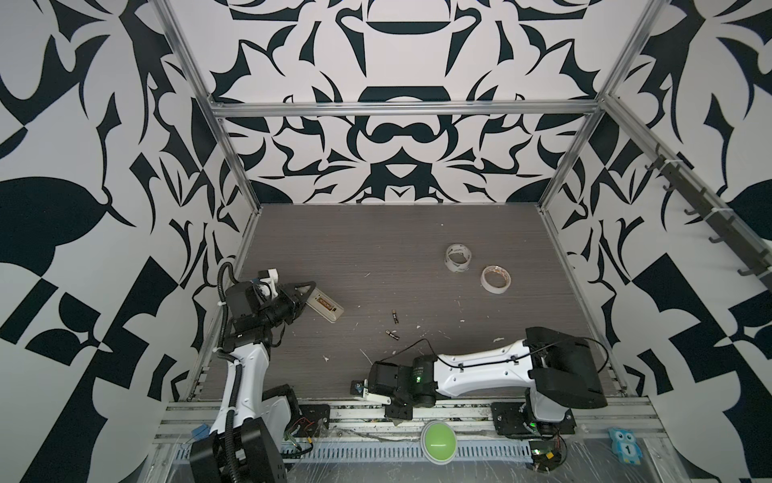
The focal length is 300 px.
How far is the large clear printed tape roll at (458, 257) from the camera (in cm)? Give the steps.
Real size ≈ 10.3 cm
Endpoints: (447, 247), (468, 267)
Size in the image = sqrt((468 - 447)^2 + (267 - 247)^2) = 29 px
Depth = focal length * real size / size in the image = 300 * 10.3 / 29 = 106.6 cm
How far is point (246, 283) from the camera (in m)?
0.665
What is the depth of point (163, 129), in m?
0.768
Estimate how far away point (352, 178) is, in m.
1.173
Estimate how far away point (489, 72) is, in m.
0.884
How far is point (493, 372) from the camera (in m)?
0.484
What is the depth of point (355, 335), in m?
0.898
